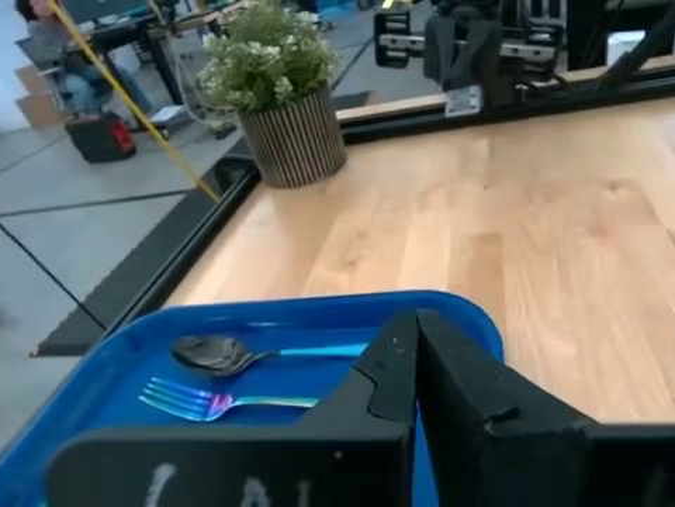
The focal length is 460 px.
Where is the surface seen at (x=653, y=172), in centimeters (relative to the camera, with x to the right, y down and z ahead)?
(33.4, -8.6, 45.4)

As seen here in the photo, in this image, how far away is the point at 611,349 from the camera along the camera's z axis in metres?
0.30

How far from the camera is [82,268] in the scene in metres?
2.77

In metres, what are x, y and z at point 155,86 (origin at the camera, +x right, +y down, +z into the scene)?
(-1.958, -1.801, 5.101)

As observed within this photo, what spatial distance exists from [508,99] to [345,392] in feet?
2.26

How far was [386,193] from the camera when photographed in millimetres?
583

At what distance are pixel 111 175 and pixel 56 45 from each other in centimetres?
168.5

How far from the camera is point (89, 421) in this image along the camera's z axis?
0.39 metres

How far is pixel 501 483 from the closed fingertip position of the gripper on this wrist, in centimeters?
5.7

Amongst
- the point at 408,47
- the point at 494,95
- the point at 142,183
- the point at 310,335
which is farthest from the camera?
the point at 142,183

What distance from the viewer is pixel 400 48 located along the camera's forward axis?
0.47m

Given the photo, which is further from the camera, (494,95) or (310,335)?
(494,95)

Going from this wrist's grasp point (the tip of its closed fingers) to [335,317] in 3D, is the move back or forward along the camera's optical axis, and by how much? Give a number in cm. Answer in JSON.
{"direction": "forward", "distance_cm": 28.7}

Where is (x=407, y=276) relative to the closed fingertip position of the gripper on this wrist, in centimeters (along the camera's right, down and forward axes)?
(4.8, 0.2, 32.4)

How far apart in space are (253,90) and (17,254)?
3.38m

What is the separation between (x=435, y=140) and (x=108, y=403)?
534mm

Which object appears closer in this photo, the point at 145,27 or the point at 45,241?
the point at 45,241

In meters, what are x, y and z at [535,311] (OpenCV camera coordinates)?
(0.157, 0.046, 0.350)

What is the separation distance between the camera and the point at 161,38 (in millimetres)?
4757

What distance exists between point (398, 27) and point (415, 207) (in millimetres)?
192

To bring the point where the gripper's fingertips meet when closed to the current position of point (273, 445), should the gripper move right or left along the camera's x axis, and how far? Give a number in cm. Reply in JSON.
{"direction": "left", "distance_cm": 2.4}

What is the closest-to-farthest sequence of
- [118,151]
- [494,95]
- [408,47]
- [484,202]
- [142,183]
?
[408,47]
[484,202]
[494,95]
[142,183]
[118,151]

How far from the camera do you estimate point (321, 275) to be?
1.559ft

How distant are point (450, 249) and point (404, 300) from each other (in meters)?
0.10

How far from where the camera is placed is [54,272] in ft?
9.36

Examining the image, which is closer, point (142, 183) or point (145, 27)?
point (142, 183)

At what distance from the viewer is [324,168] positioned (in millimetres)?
663
